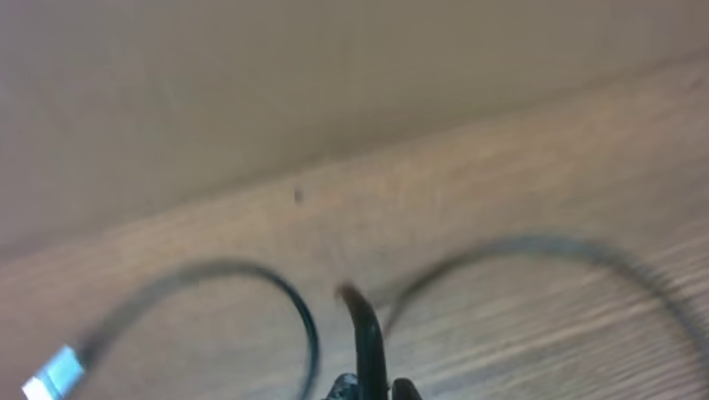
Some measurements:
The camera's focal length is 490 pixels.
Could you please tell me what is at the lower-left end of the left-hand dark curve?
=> A small, shiny light-blue and white piece is at that end.
Distance from pixel [407, 354] to the point seen at [54, 381]? (in millimeters) Answer in JSON.
=> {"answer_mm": 197}
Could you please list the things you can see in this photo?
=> I can see dark, curved cable-like strands, a brown wood-look surface, a plain greyish-beige area, and a black curved part at the bottom edge that is probably the gripper's.
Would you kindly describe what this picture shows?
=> It is a blurry close-up of dark, cable-like loops over a brown wood-look surface, with a plain greyish-beige area behind and a black curved part poking in from the bottom edge.
I want the depth gap: how far behind the point seen at [54, 381] is pixel [222, 158]? (in millimeters) Answer in JSON.
=> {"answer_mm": 51}
How far is pixel [395, 370] from where the picture was taken? (in millimeters) Answer in JSON.
=> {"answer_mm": 250}
